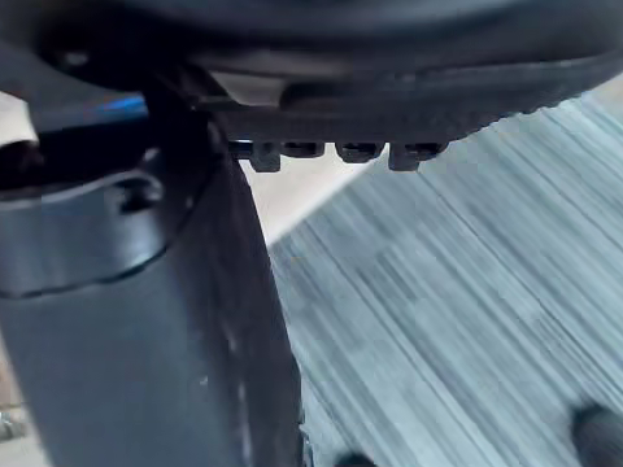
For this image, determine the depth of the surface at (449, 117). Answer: 68 mm from the camera.
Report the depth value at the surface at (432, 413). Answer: Somewhere near 535 mm.
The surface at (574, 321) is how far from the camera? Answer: About 508 mm from the camera.
